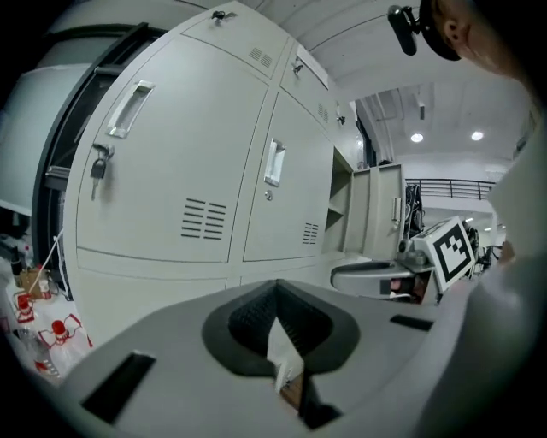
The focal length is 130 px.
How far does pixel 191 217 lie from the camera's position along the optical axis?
0.595 ft

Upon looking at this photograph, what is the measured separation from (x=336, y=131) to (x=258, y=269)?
60.3 cm

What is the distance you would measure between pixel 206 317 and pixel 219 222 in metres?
0.176

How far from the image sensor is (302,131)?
1.069 ft

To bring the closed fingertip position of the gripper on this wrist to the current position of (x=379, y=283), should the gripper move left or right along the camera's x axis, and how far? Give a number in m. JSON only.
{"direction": "right", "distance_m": 0.118}

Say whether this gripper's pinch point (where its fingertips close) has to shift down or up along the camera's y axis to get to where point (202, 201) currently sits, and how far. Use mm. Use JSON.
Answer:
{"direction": "up", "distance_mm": 81}

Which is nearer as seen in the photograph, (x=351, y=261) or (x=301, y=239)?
(x=301, y=239)

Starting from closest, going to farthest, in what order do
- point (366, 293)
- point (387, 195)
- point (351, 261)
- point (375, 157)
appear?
point (366, 293), point (387, 195), point (351, 261), point (375, 157)

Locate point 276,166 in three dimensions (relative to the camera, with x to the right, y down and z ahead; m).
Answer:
(0.004, -0.119, 0.279)

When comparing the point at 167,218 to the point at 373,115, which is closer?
the point at 167,218

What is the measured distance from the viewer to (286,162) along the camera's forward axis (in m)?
0.298

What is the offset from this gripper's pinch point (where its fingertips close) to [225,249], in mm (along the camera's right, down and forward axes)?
(-96, 1, 109)

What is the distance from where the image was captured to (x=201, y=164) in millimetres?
184

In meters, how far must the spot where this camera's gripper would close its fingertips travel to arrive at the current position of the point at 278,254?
0.190

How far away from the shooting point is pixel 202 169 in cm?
18.6

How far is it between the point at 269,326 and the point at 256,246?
0.575 feet

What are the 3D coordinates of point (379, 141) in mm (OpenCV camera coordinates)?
(4326, -3206, 3993)

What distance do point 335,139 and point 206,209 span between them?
1.778 feet

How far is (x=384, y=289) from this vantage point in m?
0.117

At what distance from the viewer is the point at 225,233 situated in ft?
0.716

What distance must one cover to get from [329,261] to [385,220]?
11.72 inches

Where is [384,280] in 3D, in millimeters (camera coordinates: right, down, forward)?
(131, 74, 118)

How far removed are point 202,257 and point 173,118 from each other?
23.5 centimetres

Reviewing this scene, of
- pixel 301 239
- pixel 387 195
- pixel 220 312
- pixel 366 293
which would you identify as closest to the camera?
pixel 220 312

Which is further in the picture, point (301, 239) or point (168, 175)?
point (301, 239)

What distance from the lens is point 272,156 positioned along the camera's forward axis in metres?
0.269

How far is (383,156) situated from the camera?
15.522 feet
